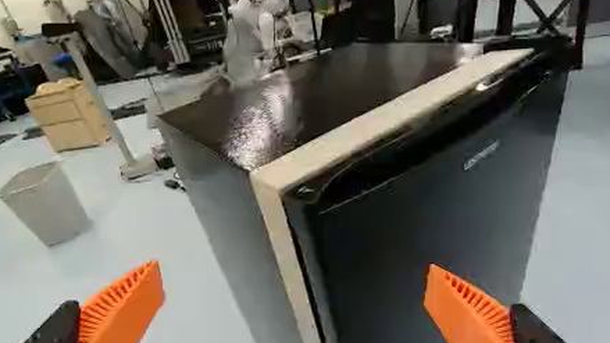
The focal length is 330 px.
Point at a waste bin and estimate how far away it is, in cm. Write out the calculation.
Position in the image: (42, 197)
Endpoints: (24, 169), (62, 242)
Size in pixels = √((62 − 24)² + (242 − 169)²) = 82 px
Actual size ≈ 42.3 cm
Distance = focal length × actual size ÷ size in pixels = 330 × 42.3 ÷ 82 = 170.2 cm
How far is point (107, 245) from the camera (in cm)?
170.5
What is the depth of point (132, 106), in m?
4.31
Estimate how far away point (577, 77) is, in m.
2.33
